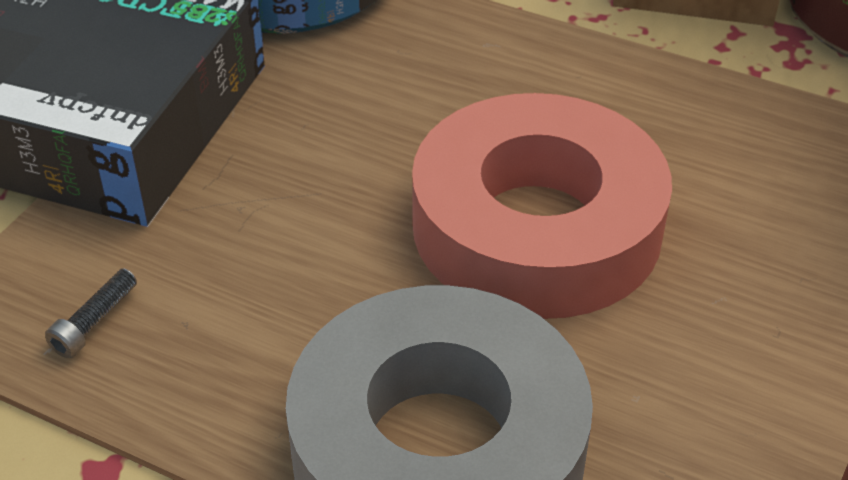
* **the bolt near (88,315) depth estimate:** 12.4 in.
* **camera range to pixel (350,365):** 11.4 in.
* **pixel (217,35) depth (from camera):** 14.3 in.
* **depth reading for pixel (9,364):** 12.3 in.
